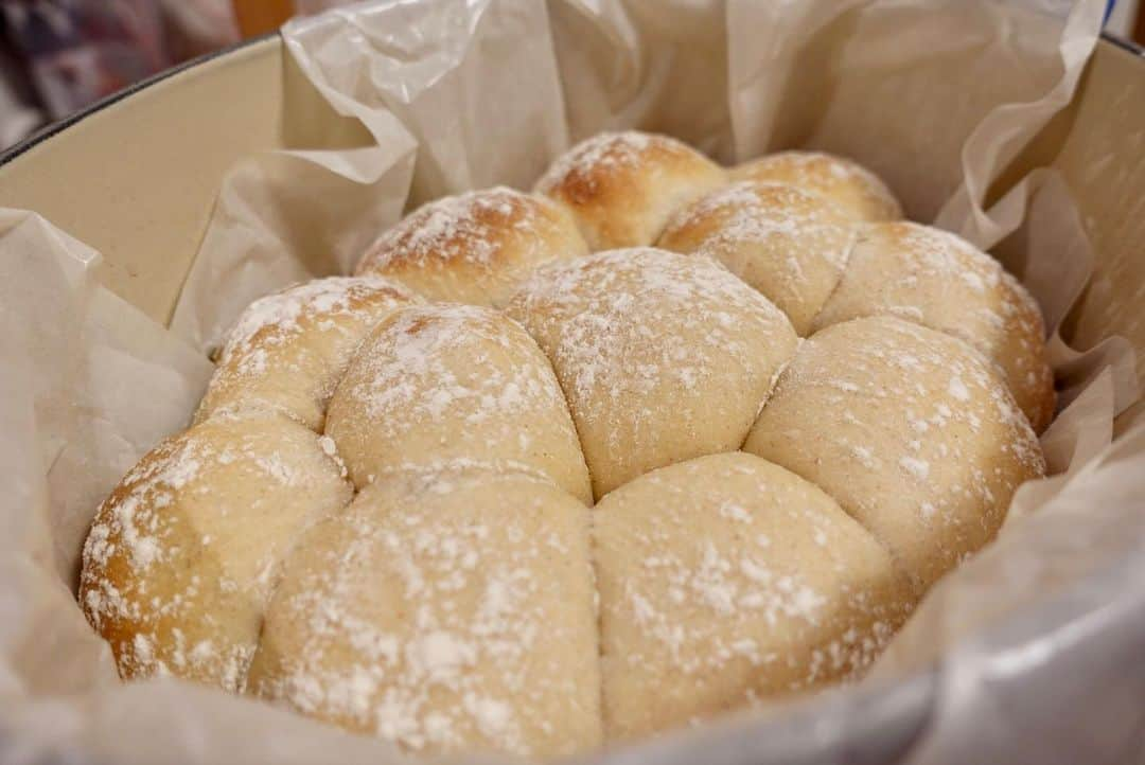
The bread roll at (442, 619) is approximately 6.3 cm in width.
